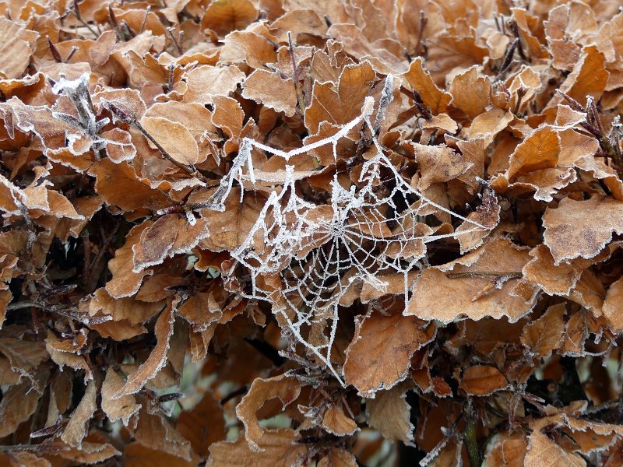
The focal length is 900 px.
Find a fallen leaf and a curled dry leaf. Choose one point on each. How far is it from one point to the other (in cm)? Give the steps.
Fallen leaf: pixel (383, 349), depth: about 49.9 cm
Curled dry leaf: pixel (474, 285), depth: about 48.4 cm
Offset across the image: about 6.1 cm
Depth offset = 49.9 - 48.4 = 1.5 cm
Total distance = sqrt(offset across the image^2 + depth offset^2) = sqrt(6.1^2 + 1.5^2) = 6.3 cm
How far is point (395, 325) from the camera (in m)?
0.505
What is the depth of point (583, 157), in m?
0.488
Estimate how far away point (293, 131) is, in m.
0.561
